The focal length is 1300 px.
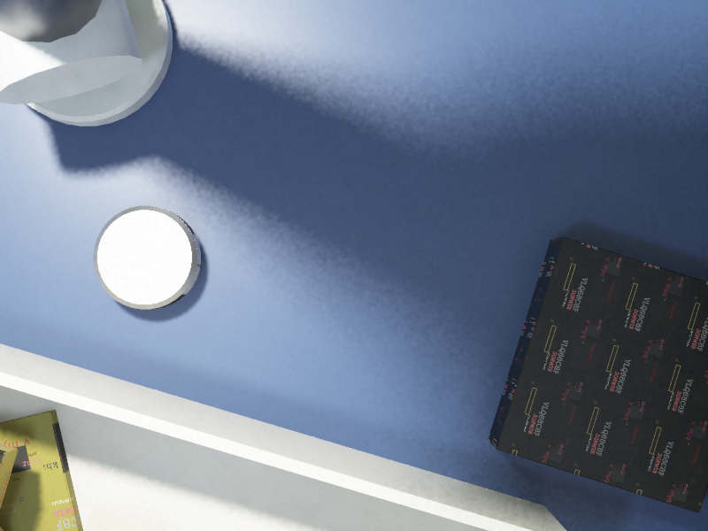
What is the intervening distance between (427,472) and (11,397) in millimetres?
352

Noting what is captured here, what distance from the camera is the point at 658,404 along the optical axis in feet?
3.36

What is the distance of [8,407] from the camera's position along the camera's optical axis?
42.94 inches

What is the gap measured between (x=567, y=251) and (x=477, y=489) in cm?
20.9

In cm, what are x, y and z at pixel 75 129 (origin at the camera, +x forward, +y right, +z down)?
(109.9, -23.5, -11.4)

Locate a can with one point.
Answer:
(147, 257)

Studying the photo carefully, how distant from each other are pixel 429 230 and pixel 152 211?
23.1cm

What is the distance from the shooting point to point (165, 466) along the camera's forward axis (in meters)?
1.09

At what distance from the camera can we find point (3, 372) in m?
0.93

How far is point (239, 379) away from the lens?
109.4cm

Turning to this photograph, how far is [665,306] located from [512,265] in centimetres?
13.5

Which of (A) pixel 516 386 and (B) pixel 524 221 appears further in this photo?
(B) pixel 524 221

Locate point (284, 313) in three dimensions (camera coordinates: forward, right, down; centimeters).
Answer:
(109.5, -5.8, 4.1)

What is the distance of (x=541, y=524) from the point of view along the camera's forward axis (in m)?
0.97

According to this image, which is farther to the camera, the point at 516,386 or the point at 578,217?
the point at 578,217

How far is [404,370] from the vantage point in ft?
3.59

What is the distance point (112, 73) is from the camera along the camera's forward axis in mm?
972
